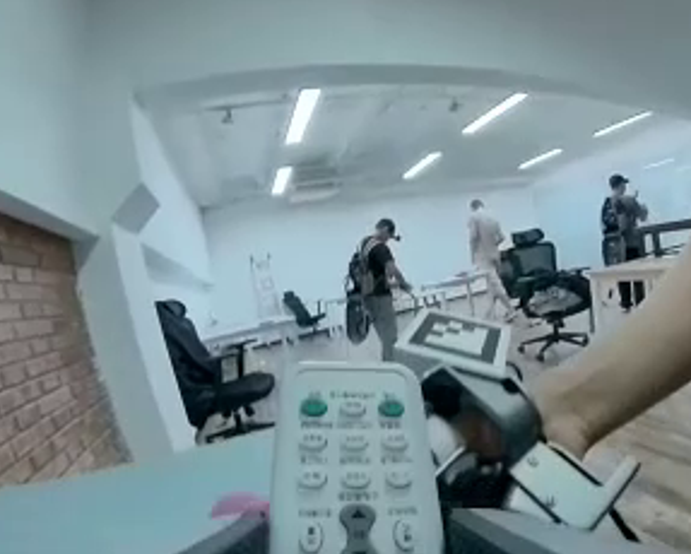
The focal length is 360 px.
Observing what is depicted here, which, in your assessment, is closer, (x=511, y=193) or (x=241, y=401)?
(x=241, y=401)

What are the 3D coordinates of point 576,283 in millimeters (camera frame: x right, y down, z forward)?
(1927, 2, 2749)

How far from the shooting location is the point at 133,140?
58.11 inches

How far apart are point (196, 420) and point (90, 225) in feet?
4.376

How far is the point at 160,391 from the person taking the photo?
4.827 feet

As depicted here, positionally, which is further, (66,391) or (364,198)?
(364,198)

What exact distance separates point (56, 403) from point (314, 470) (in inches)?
50.19

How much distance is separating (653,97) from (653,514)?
3.251 meters

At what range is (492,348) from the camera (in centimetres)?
20.1

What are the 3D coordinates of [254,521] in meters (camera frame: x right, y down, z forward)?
(-0.023, 0.059, 0.075)

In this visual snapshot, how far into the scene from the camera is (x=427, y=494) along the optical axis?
84 millimetres

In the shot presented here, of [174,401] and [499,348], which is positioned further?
[174,401]

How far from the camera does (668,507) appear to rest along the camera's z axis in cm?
84.6

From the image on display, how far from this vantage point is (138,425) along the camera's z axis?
135.4 centimetres

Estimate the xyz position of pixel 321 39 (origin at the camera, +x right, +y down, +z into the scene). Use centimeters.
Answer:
(-13.1, -127.1, 182.0)

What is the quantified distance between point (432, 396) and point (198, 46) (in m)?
2.061

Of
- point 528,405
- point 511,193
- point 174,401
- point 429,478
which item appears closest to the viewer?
point 429,478

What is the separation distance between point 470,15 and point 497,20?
210 millimetres

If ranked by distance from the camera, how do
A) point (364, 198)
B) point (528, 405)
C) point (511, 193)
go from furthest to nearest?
point (364, 198) → point (511, 193) → point (528, 405)

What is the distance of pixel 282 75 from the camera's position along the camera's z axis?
5.981 ft

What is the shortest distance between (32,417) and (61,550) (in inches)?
27.25

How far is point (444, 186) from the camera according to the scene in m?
5.009

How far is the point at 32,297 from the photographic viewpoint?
964 mm
